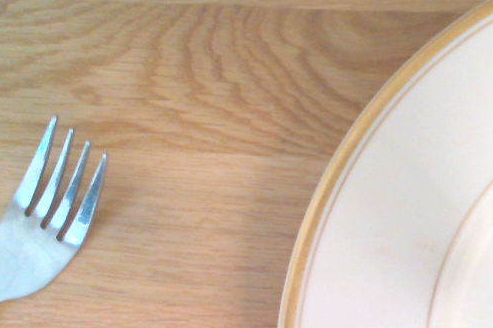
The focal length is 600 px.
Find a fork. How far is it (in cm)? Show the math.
Location: (32, 256)
Edge pixels: (11, 202), (83, 240)
Apparent span = √((83 − 11)² + (240 − 202)²) = 81 px
Real span ≈ 2.7 cm
Distance from the camera = focal length × real span ÷ apparent span = 600 × 2.7 ÷ 81 = 20.0 cm
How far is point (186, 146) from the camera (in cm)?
20.6
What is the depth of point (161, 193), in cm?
20.5
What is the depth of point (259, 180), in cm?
20.5
